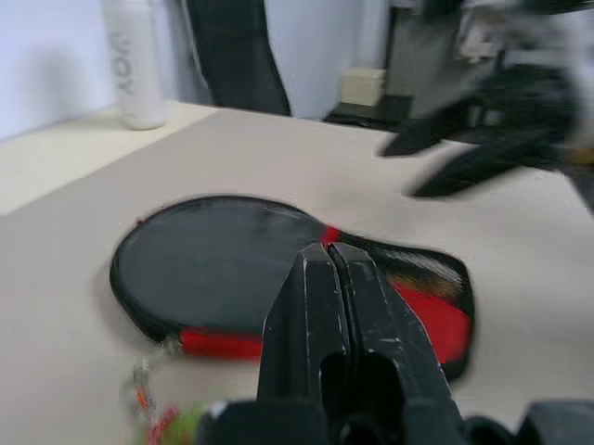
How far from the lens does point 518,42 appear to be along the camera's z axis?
8.28 inches

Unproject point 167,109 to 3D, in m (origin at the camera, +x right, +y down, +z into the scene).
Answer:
(-0.215, -0.192, 0.607)

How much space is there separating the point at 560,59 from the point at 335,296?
0.22 m

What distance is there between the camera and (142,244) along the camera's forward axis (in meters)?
0.30

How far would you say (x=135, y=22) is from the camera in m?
0.51

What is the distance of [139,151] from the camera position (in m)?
0.49

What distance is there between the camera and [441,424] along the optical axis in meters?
0.05

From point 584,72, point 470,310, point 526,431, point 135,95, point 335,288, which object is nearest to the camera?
point 526,431

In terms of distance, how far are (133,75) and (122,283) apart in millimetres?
413

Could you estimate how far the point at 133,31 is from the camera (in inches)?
20.46

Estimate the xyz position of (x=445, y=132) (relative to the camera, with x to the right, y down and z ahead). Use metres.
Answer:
(0.109, -0.068, 0.266)

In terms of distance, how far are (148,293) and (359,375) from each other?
229mm

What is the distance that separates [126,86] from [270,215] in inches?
14.89

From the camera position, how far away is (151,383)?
20.2 cm

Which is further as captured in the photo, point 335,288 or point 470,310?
point 470,310

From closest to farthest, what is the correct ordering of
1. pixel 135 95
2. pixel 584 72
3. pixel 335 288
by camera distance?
1. pixel 335 288
2. pixel 584 72
3. pixel 135 95

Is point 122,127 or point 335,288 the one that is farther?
point 122,127

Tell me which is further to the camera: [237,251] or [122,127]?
[122,127]

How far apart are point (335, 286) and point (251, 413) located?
0.03m

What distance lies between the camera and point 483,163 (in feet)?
0.67

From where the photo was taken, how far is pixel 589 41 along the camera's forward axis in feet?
0.63

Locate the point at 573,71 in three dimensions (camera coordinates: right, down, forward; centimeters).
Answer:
(15.1, -8.4, 19.7)

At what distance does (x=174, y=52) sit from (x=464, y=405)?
2.784 feet
